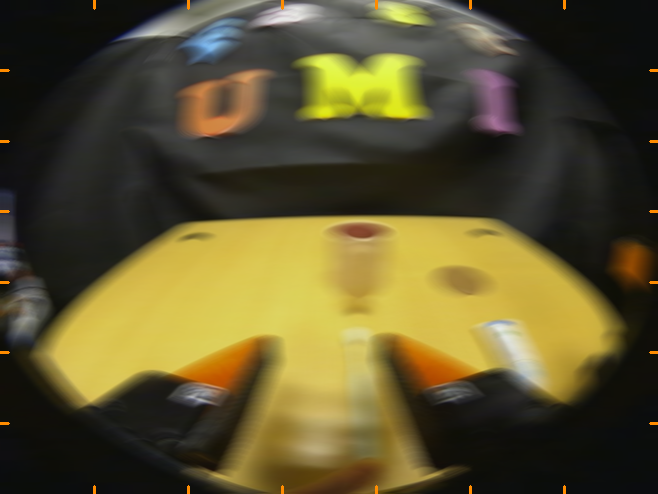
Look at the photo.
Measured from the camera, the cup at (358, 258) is 25 cm away.
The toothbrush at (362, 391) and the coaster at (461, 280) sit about 28 cm from each other.
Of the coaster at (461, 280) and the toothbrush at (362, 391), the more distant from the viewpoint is the coaster.
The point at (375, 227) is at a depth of 31 cm.
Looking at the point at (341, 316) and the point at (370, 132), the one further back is the point at (370, 132).
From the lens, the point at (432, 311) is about 27 cm away.
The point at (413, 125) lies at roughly 52 cm from the camera.
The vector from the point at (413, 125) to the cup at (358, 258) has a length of 55 cm.
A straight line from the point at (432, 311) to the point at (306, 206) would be 51 cm long.
